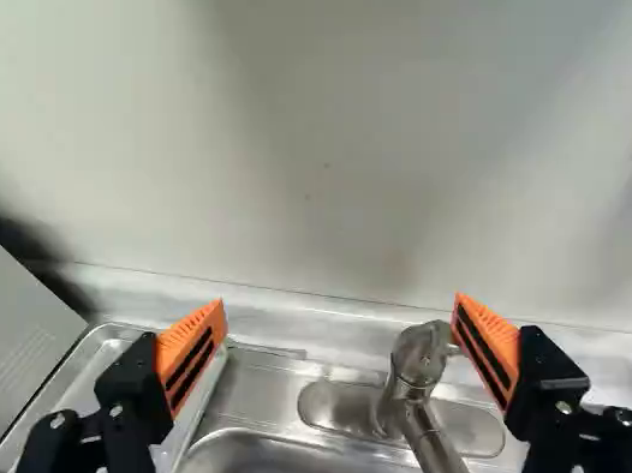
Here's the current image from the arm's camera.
The point at column 270, row 181 has a depth from the camera of 28.7cm.
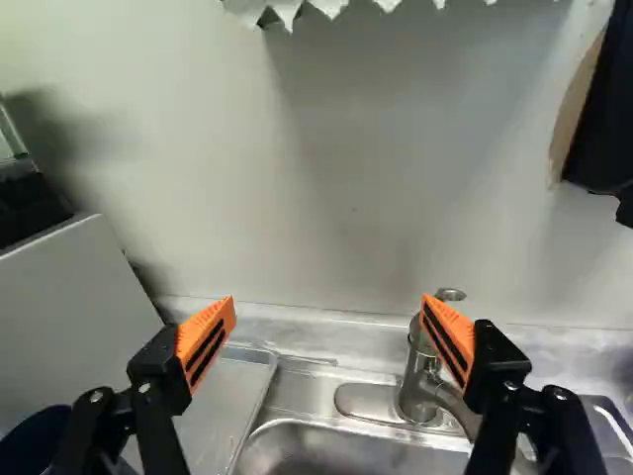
The point at column 303, row 122 has a depth from the camera of 30.0cm.
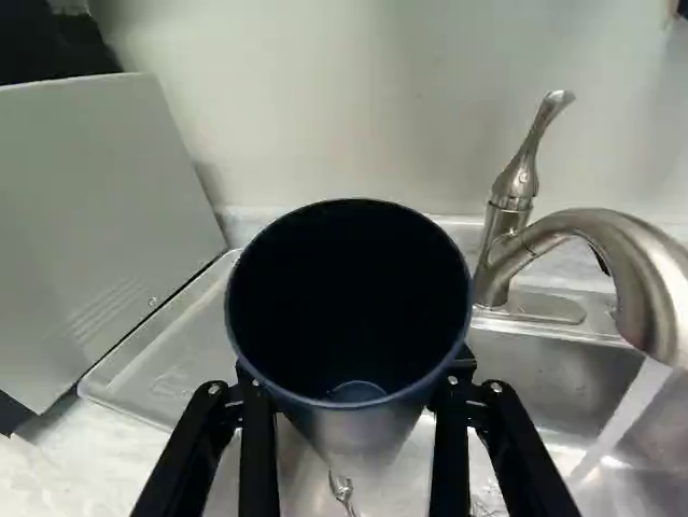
The point at column 215, row 107 has a depth from the camera of 44.4cm.
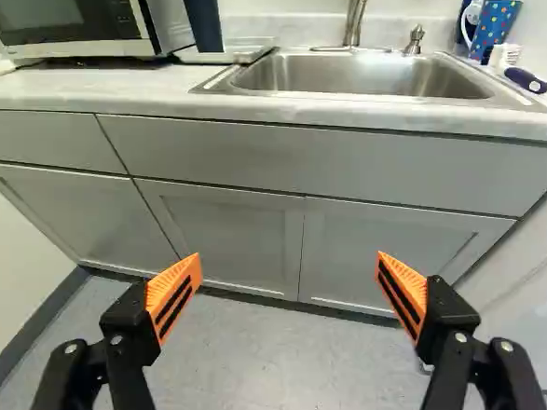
The point at column 259, row 5 has a depth from the camera of 77.2cm.
